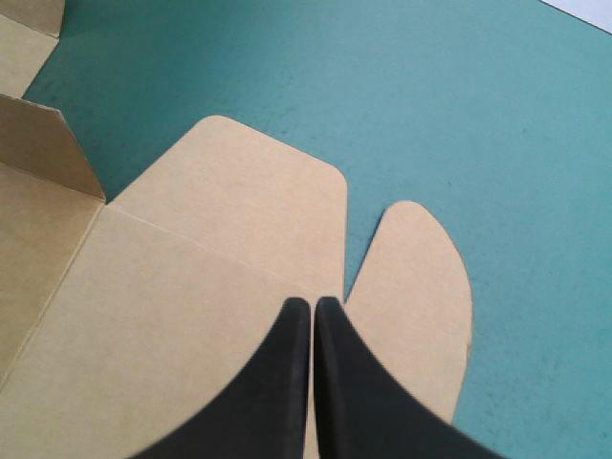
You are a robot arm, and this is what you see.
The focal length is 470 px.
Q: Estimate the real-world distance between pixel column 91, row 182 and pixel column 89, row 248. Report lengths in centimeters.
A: 4.8 cm.
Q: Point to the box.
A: column 220, row 259
